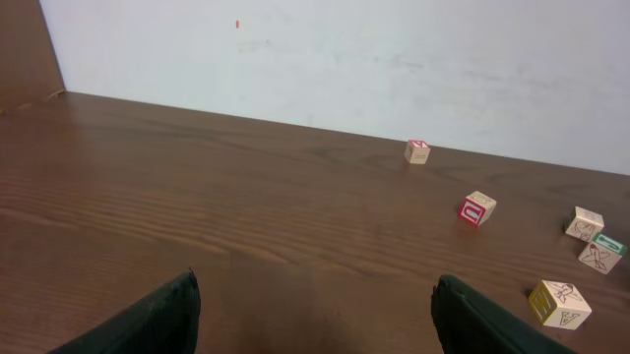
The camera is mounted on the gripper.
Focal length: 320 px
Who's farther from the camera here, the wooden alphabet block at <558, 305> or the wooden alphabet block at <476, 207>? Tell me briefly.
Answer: That's the wooden alphabet block at <476, 207>.
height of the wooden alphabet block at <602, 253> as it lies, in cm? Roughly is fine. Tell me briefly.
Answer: It's 3 cm tall.
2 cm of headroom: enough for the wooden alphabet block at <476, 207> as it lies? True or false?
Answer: false
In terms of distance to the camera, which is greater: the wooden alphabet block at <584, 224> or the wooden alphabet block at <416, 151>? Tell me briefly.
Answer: The wooden alphabet block at <416, 151> is the farther one.
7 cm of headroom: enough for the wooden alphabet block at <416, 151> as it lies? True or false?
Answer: true
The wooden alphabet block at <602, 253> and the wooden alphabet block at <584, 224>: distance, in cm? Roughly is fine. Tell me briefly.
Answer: I'd say 5 cm.
